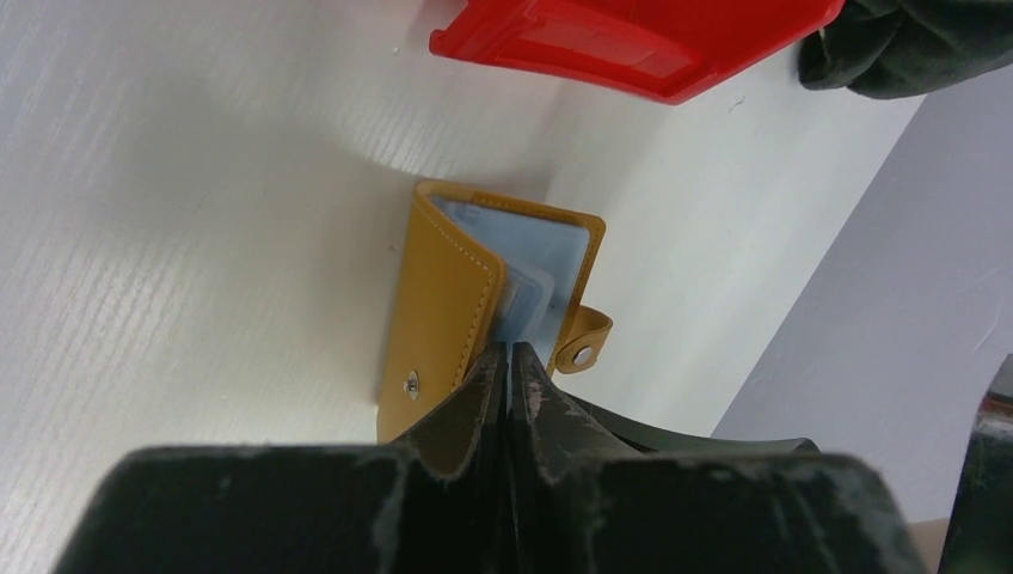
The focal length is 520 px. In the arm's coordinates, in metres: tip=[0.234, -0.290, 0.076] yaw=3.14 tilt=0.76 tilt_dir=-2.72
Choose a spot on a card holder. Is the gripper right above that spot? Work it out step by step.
Card holder: pixel (497, 260)
Going straight down, the gripper lands at: (430, 293)
Error right in the image ≈ 0.002 m
Error up in the image ≈ 0.028 m
Image right, in the arm's axes = (cos(yaw), sin(yaw)) = (cos(3.14), sin(3.14)) = (-1.000, 0.002)
Image up, in the arm's axes = (-sin(yaw), cos(yaw)) = (-0.002, -1.000)
Move = error right × image right + error up × image up = 0.002 × (-1.000, 0.002) + 0.028 × (-0.002, -1.000) = (-0.002, -0.028) m
New position = tip + move = (0.234, -0.290) + (-0.002, -0.028) = (0.232, -0.318) m
Distance to move = √((-0.002)² + (-0.028)²) = 0.028 m
Lined up (within 0.02 m)? 0.028 ≥ 0.02, so no
